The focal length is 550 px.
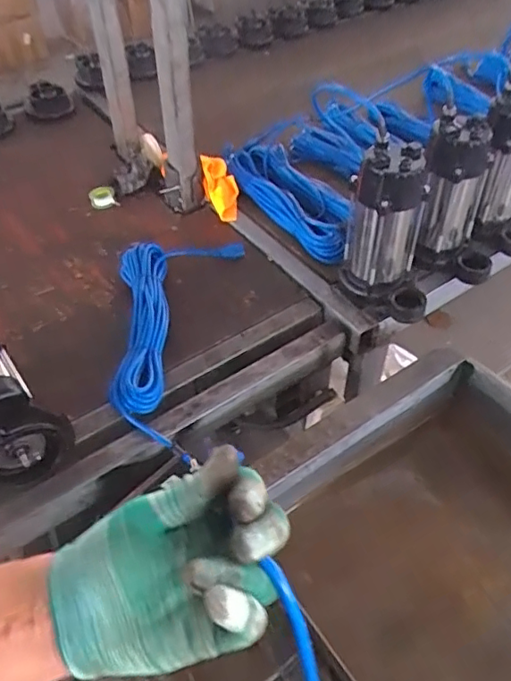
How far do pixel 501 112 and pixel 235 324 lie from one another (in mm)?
523

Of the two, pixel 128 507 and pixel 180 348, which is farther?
pixel 180 348

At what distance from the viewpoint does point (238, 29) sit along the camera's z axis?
162.1cm

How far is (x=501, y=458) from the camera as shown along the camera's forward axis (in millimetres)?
810

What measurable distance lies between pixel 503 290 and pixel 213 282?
1328 mm

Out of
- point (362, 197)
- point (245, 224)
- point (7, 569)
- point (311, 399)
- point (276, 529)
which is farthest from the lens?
point (245, 224)

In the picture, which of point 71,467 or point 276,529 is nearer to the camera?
point 276,529

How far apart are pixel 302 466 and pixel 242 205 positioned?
55.6cm

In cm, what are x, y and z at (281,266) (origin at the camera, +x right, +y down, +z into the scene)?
(4.6, -12.8, 95.0)

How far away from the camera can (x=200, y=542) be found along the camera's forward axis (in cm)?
33.3

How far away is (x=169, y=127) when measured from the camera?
102.2 centimetres

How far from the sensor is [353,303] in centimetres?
91.4

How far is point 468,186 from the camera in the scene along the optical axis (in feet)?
2.756

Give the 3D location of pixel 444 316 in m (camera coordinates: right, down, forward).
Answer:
(0.646, -0.081, 1.876)

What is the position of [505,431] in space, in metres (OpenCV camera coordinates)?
(0.371, 0.135, 0.816)

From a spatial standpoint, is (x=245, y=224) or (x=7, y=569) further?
(x=245, y=224)

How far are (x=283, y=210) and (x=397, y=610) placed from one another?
701 mm

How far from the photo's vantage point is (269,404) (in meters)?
0.864

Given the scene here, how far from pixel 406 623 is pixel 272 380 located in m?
0.374

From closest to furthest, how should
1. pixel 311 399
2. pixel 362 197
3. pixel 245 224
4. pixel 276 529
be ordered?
pixel 276 529
pixel 362 197
pixel 311 399
pixel 245 224

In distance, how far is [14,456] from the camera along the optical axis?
66.9cm

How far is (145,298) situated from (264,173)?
0.377 metres

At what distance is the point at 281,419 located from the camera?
91.0cm
